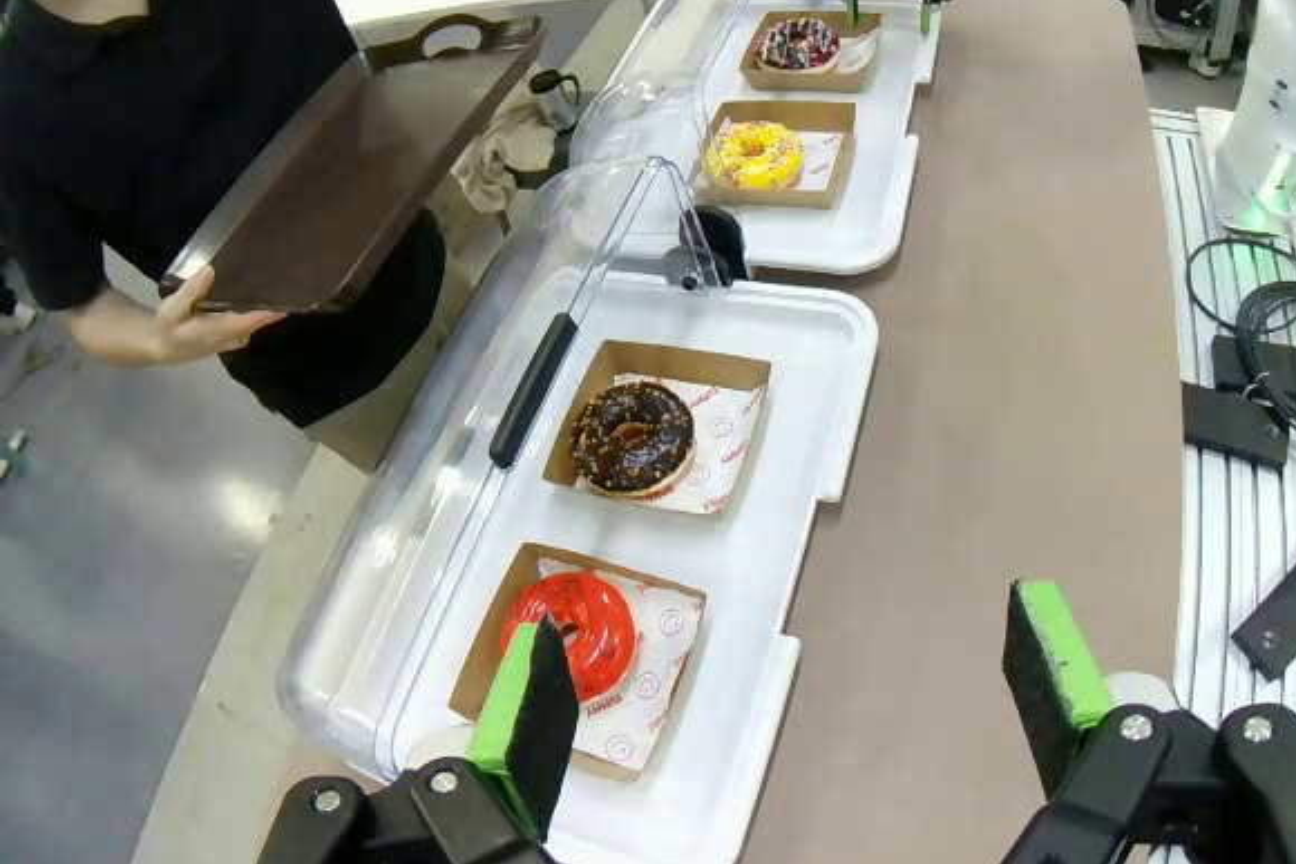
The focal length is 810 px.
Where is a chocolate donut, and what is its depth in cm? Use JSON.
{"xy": [633, 436], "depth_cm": 58.8}
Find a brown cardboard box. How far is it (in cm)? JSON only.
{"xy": [763, 79], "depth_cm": 83.0}
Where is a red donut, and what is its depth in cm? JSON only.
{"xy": [584, 603], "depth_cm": 50.9}
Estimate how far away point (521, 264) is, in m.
0.49
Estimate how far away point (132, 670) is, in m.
1.52
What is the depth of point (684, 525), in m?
0.56
